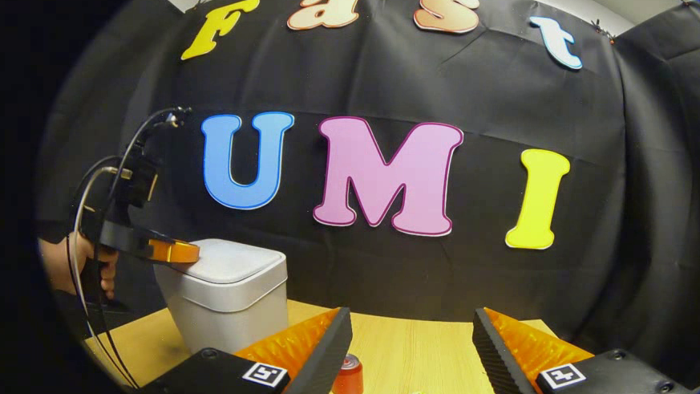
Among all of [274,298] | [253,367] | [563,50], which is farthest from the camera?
[563,50]

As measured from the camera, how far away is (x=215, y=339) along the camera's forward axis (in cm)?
30.4

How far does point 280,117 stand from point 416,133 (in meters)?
0.363

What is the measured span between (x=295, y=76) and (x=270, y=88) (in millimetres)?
80

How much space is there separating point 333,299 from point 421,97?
0.687 metres

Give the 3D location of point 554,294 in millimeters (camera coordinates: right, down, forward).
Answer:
(612, 347, 546)

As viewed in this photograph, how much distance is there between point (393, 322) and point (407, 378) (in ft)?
0.832

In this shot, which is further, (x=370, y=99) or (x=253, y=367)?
(x=370, y=99)

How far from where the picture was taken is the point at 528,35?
0.502 metres

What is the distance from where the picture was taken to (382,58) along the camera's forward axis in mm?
592

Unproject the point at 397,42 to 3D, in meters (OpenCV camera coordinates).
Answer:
(0.102, -0.490, 0.584)

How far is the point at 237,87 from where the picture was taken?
663 millimetres

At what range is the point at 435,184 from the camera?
0.578 m

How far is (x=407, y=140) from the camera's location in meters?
0.582

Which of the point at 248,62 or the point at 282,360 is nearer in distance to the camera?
the point at 282,360

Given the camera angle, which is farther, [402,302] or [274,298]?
[402,302]

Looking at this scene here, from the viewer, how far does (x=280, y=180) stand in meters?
0.666

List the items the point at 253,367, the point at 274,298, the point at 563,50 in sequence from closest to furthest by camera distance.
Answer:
the point at 253,367
the point at 274,298
the point at 563,50

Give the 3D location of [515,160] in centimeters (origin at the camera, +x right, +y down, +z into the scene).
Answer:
(40.4, -11.1, 53.6)

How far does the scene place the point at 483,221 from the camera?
569mm

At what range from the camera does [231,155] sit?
2.246ft

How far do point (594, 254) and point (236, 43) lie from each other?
4.602ft

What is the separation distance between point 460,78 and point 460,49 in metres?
0.118
